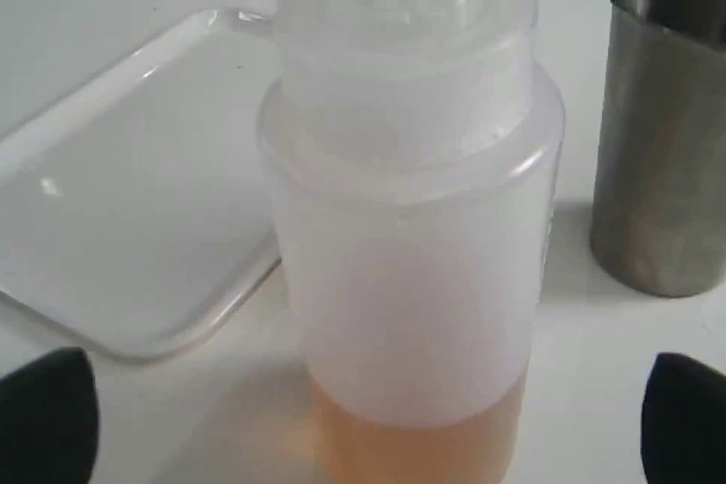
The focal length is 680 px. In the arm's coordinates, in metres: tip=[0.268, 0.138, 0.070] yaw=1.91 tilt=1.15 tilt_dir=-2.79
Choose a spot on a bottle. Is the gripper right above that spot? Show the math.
Bottle: at (407, 302)
Where the gripper would land: below the image
Offset right in the image ≈ 0.007 m
Offset up in the image ≈ 0.034 m
Image right, in the arm's axes = (cos(yaw), sin(yaw)) = (cos(1.91), sin(1.91)) = (-0.333, 0.943)
Image up, in the arm's axes = (-sin(yaw), cos(yaw)) = (-0.943, -0.333)
Move = offset right × image right + offset up × image up = 0.007 × (-0.333, 0.943) + 0.034 × (-0.943, -0.333) = (-0.034, -0.005) m
New position = tip + move = (0.268, 0.138) + (-0.034, -0.005) = (0.234, 0.133) m
Distance to move = √((-0.034)² + (-0.005)²) = 0.034 m
Lined up (within 0.02 m)? 0.034 ≥ 0.02, so no
